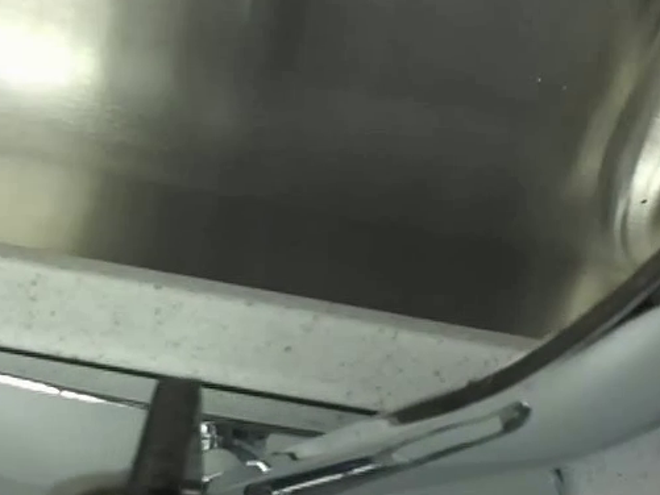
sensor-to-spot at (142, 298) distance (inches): 12.2
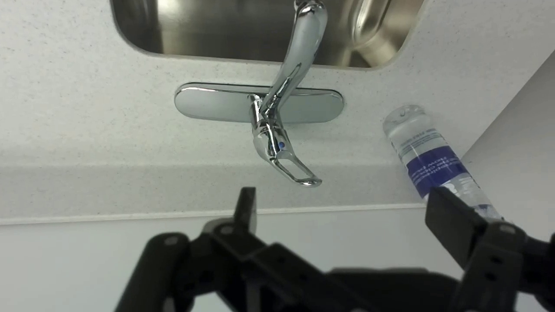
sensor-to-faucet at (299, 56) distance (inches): 11.0
